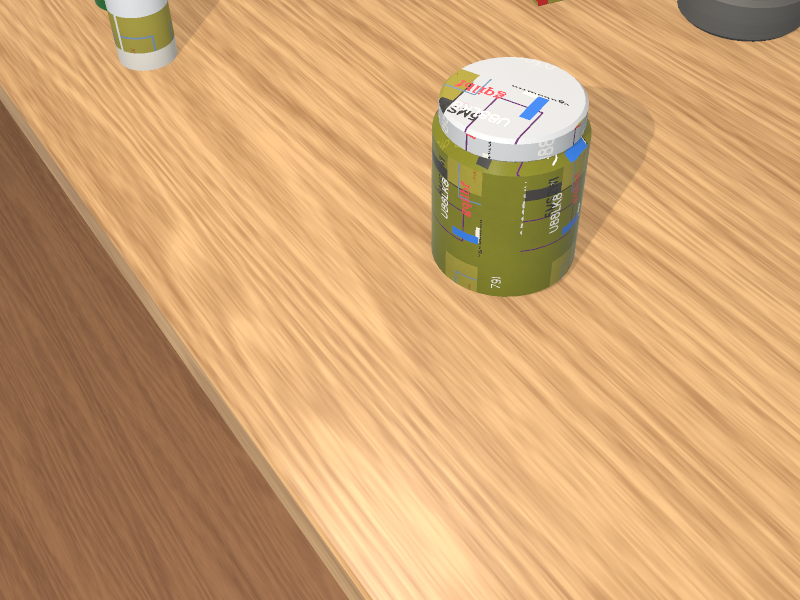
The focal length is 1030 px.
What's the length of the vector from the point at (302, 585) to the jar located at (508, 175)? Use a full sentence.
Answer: The actual distance between the point at (302, 585) and the jar located at (508, 175) is close to 87.0 cm.
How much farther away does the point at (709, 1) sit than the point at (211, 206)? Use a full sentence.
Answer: The offset in depth of the point at (709, 1) relative to the point at (211, 206) is 11.6 cm.
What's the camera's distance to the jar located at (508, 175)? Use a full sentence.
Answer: From the viewpoint of this photo, the jar located at (508, 175) is 53.4 cm away.
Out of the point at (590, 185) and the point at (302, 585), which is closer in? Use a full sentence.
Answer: Looking at the point at (590, 185) and the point at (302, 585), what sits nearer the lens is the point at (590, 185).
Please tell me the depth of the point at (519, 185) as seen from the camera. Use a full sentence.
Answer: From the lens, the point at (519, 185) is about 53.8 cm away.
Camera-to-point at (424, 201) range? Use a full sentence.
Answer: Seen from the camera, the point at (424, 201) lies at a depth of 66.8 cm.
